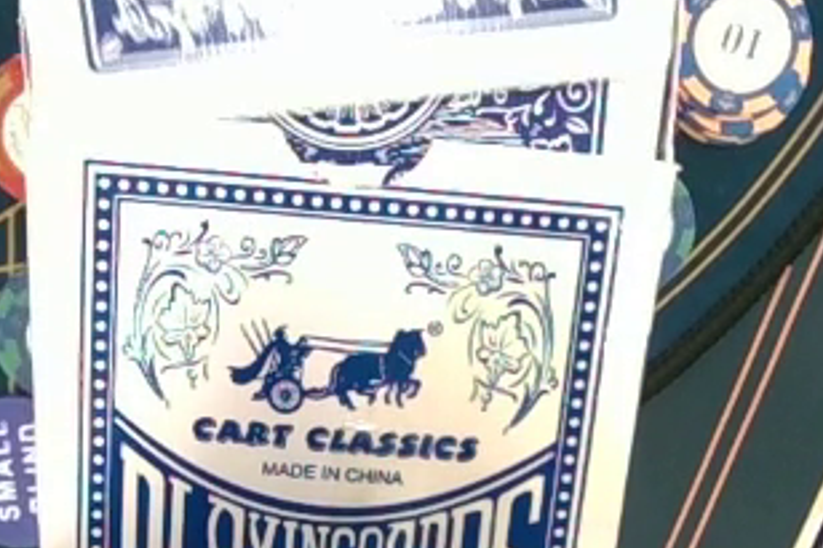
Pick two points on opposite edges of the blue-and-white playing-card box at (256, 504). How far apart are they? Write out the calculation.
Physical size ≈ 6.2 cm
Endpoints: (42, 487), (614, 535)
Size in the image = √((614 - 42)² + (535 - 487)²) = 574 px
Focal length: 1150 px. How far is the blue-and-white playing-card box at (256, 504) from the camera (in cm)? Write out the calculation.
Distance = focal length · physical size / size in the image = 1150 · 6.2 / 574 = 12.4 cm
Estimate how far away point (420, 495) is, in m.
0.123
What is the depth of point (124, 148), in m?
0.112
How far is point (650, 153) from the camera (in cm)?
11.5
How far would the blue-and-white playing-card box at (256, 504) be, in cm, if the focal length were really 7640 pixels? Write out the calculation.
Distance = focal length · physical size / size in the image = 7640 · 6.2 / 574 = 82.5 cm
